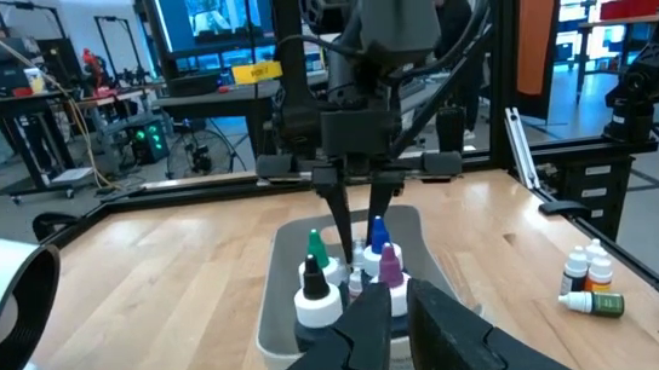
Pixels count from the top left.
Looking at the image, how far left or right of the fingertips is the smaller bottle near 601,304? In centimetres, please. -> 19.5 cm right
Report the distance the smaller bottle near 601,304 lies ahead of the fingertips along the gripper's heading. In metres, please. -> 0.190 m
